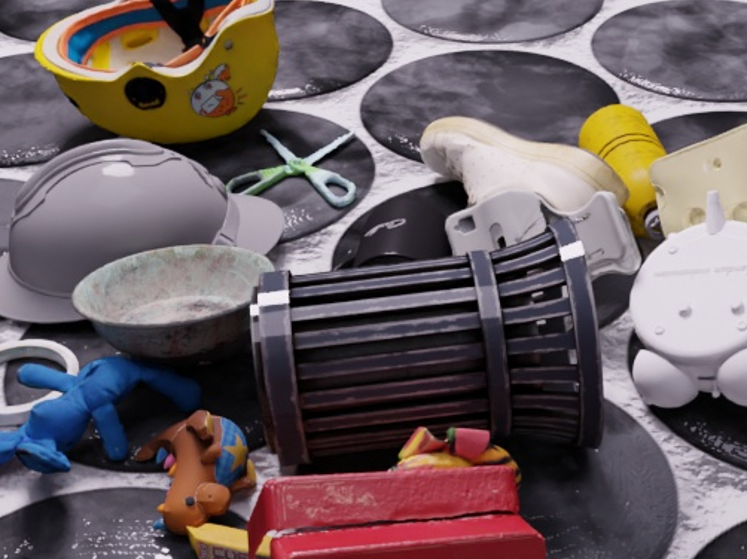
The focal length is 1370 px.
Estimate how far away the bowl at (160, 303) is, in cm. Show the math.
Edges: (72, 297), (254, 297)
Real size: about 14.1 cm
Apparent size = 254 - 72 = 182 px
Depth = focal length * real size / apparent size = 1370 * 14.1 / 182 = 106.1 cm
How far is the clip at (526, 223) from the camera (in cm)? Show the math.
Edges: (448, 216), (627, 305)
Real size: about 16.0 cm
Apparent size = sqrt((627 - 448)^2 + (305 - 216)^2) = 200 px
Depth = focal length * real size / apparent size = 1370 * 16.0 / 200 = 109.6 cm
